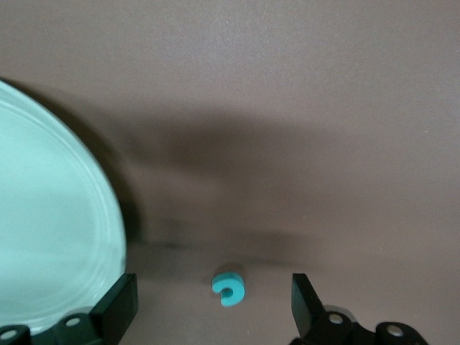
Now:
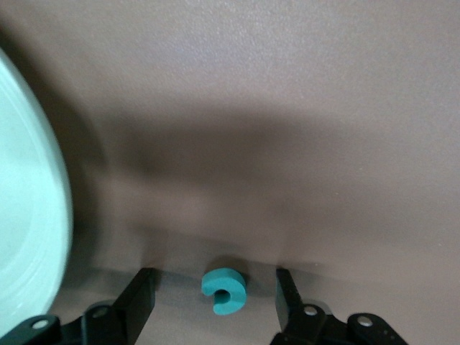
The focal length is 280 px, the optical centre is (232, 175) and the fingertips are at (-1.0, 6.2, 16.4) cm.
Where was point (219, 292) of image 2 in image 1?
[225, 289]
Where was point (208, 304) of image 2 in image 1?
[217, 298]
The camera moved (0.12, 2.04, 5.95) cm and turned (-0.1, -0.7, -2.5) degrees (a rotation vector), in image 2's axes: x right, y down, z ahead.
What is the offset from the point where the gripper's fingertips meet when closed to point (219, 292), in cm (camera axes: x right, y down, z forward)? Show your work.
In image 1: (225, 289)
Lens distortion: small
Without the rotation = (225, 289) rotated by (0.1, 0.7, 2.5) degrees = (223, 288)
Disparity in x = 223 − 219 = 4 px, too small to triangulate
Depth by eye ≈ 15.4 cm
Right of the camera = (x − centre x) × depth / focal length = (219 − 232) × 15.4 / 280 = -0.7 cm
Down from the camera = (y − centre y) × depth / focal length = (292 − 175) × 15.4 / 280 = 6.4 cm
Offset = (right, down, depth) − fingertips = (-0.7, 6.4, 15.4) − (-1.0, 6.2, 16.4) = (0.3, 0.2, -1.0) cm
Between the fingers? yes
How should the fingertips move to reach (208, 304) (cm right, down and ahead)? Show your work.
In image 1: (217, 298)
Lens distortion: small
Without the rotation = (217, 298) rotated by (0.1, 0.7, 2.5) degrees = (215, 297)
Disparity in x = 215 − 208 = 7 px, too small to triangulate
Depth by eye ≈ 15.6 cm
Right of the camera = (x − centre x) × depth / focal length = (208 − 232) × 15.6 / 280 = -1.3 cm
Down from the camera = (y − centre y) × depth / focal length = (304 − 175) × 15.6 / 280 = 7.2 cm
Offset = (right, down, depth) − fingertips = (-1.3, 7.2, 15.6) − (-1.0, 6.2, 16.4) = (-0.3, 1.0, -0.8) cm
Between the fingers? yes
